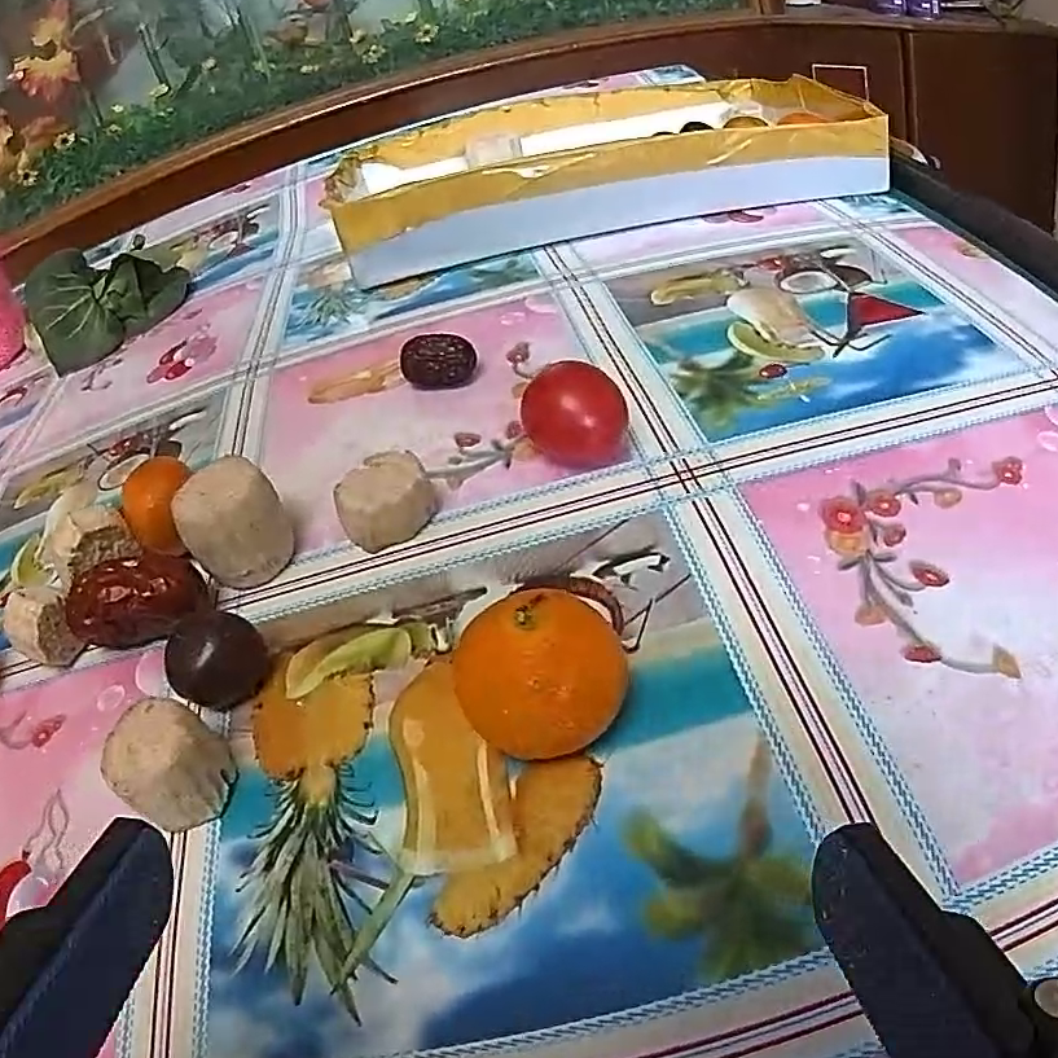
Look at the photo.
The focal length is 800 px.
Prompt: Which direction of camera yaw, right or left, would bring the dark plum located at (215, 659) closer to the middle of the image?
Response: left

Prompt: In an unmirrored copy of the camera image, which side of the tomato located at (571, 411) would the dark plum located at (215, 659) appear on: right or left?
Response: left

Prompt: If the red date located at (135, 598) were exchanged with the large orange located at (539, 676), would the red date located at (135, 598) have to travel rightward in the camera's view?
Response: yes

